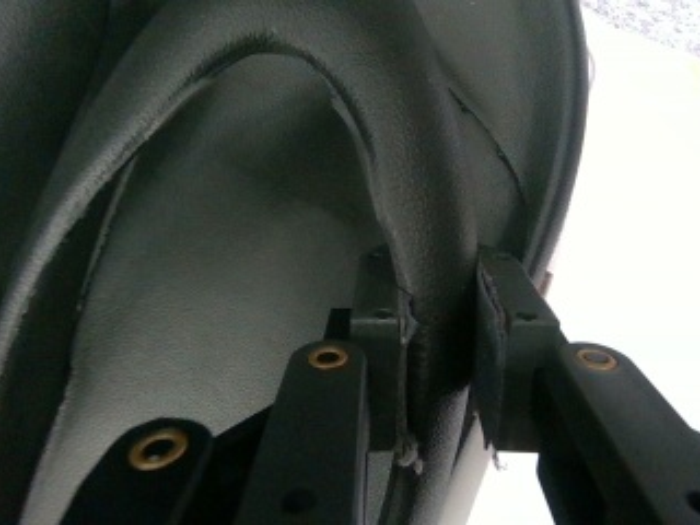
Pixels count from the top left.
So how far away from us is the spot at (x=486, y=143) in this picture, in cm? 14.5 cm.
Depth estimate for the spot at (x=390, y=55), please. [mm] 91 mm.
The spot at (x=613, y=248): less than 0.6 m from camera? Yep.
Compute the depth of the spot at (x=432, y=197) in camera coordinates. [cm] 9.2 cm.
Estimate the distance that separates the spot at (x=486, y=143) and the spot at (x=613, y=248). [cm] 20.7 cm.
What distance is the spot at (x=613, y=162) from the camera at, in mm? 308 mm.
